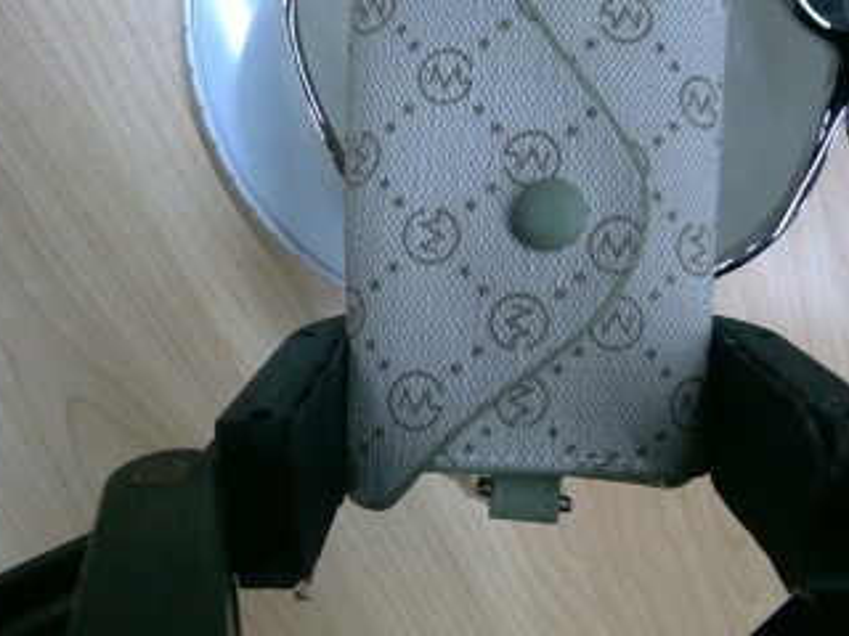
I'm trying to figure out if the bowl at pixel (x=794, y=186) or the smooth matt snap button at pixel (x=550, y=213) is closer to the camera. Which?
the smooth matt snap button
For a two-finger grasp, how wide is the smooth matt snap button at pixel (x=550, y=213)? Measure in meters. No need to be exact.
approx. 0.01 meters
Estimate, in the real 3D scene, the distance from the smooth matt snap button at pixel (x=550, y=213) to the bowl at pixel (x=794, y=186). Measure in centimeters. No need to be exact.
approx. 8 centimeters
